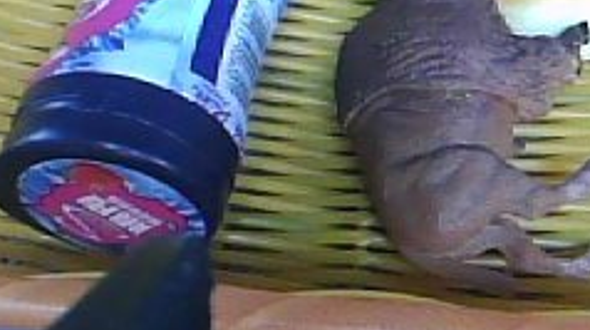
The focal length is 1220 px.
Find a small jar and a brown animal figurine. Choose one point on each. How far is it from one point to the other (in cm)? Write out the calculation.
Small jar: at (117, 157), depth ≈ 24.1 cm
Brown animal figurine: at (437, 83), depth ≈ 28.1 cm
Gap in the image plane ≈ 6.4 cm
Depth gap = 28.1 - 24.1 = 4.0 cm
Total distance = √(gap in the image plane² + depth gap²) = √(6.4² + 4.0²) = 7.5 cm
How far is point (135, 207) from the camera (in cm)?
25.5
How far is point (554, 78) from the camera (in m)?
0.291
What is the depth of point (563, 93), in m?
0.311
